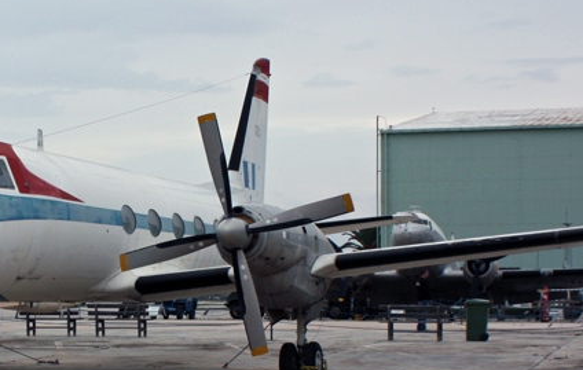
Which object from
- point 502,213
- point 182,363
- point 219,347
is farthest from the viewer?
point 502,213

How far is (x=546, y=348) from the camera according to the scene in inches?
1109

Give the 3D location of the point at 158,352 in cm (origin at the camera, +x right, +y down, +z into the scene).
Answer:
(-323, 409, 2561)

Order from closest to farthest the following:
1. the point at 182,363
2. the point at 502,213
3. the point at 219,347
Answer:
1. the point at 182,363
2. the point at 219,347
3. the point at 502,213

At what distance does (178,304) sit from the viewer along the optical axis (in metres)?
52.7

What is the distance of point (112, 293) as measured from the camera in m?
18.3

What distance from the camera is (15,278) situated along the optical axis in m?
16.0

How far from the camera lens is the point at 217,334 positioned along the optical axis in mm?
34107

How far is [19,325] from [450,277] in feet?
72.0

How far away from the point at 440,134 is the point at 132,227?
44959mm

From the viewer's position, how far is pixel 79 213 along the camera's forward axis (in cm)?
1722

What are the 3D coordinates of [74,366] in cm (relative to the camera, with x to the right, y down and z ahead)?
(-443, 371, 2130)

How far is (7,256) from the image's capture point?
610 inches

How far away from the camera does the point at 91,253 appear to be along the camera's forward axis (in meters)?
17.5

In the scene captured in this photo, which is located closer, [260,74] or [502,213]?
[260,74]

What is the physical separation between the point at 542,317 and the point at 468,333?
18.7 meters

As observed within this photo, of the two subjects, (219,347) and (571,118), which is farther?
(571,118)

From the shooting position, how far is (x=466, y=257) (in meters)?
17.6

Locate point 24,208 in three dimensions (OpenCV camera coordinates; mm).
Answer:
(-4048, 345, 15837)

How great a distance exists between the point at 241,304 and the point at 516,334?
826 inches

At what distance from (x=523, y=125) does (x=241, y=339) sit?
116ft

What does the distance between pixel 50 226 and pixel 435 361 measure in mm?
10507
